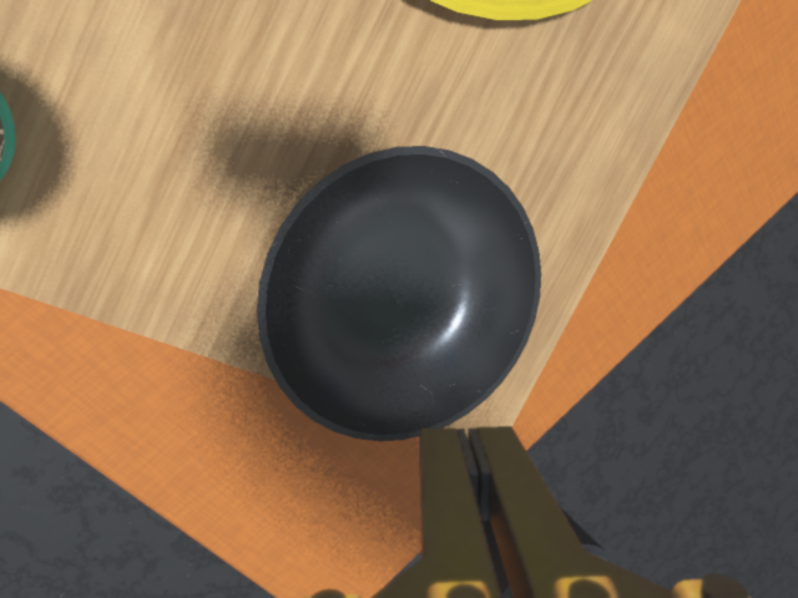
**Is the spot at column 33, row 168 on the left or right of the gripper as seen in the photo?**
left

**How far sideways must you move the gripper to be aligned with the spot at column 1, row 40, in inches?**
5.2 in left

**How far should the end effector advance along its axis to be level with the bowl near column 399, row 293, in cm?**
13.9 cm

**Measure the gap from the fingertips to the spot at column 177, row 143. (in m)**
0.153 m

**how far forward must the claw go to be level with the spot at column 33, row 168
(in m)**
0.099 m

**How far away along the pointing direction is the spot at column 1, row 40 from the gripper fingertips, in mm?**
98 mm

